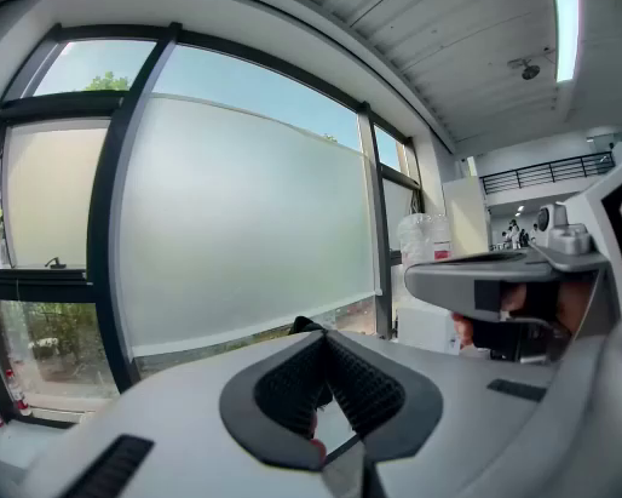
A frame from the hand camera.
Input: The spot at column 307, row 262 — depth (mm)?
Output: 1112
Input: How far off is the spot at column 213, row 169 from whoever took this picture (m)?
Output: 0.822
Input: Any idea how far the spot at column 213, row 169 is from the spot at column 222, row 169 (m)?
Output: 0.043
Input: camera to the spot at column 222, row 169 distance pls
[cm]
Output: 84.6
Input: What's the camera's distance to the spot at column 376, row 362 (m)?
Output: 0.069
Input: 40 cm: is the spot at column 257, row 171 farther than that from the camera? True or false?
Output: True
